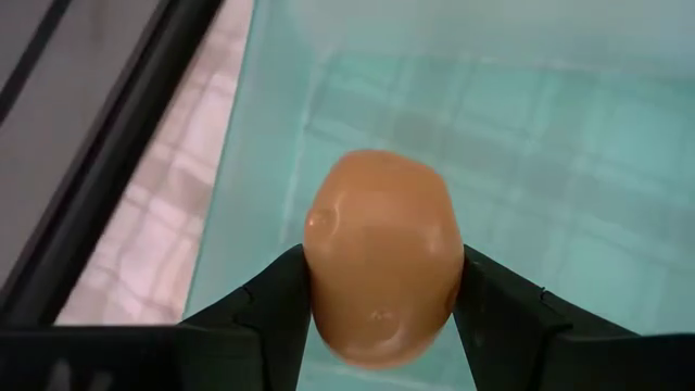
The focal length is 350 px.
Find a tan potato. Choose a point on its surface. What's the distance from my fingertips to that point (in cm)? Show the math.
Where the fingertips would meet: pixel (383, 260), depth ≈ 11.0 cm
Tan potato: pixel (380, 255), depth ≈ 8.5 cm
Ahead = object depth - fingertip depth = 8.5 - 11.0 = -2.5 cm
Right of the fingertips ≈ -0.3 cm
Down from the fingertips ≈ -0.5 cm
Distance = √(ahead² + right² + down²) = √((-2.5)² + (-0.3)² + (-0.5)²) = 2.6 cm
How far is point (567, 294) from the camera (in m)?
0.16
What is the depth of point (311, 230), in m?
0.09
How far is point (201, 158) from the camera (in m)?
0.20
